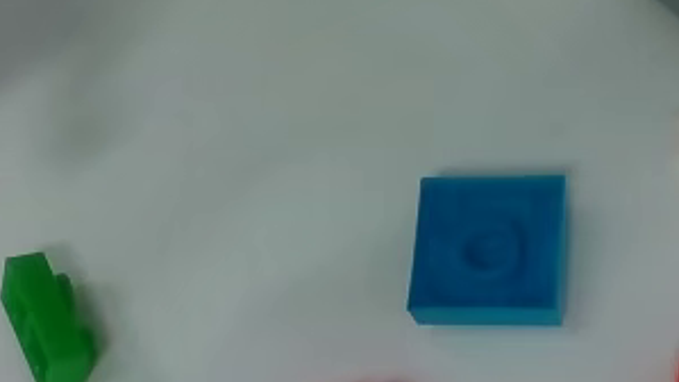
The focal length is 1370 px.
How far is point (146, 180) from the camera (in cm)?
34.4
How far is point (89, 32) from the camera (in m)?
0.37
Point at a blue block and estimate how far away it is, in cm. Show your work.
Position in the image: (493, 235)
Opposite edges: (417, 248), (567, 251)
Apparent span = √((567 − 417)² + (251 − 248)²) = 150 px
True span ≈ 3.2 cm
Depth = focal length × true span ÷ apparent span = 1370 × 3.2 ÷ 150 = 29.2 cm
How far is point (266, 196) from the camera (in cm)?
33.1
